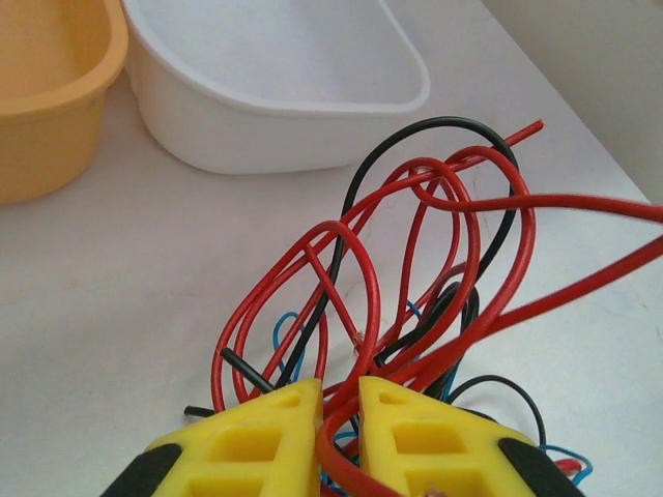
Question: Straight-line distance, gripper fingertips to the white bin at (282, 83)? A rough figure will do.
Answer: The gap is 24 centimeters.

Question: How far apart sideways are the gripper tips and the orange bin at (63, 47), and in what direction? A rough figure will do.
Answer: Best guess: 14 centimeters to the left.

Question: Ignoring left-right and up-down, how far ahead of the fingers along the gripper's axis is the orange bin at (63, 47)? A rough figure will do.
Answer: It's 16 centimeters.

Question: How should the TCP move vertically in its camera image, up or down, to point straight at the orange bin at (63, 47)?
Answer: Nudge it up.

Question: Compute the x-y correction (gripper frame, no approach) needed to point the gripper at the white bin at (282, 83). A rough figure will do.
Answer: It's 4 centimeters to the left and 5 centimeters up in the gripper's frame.

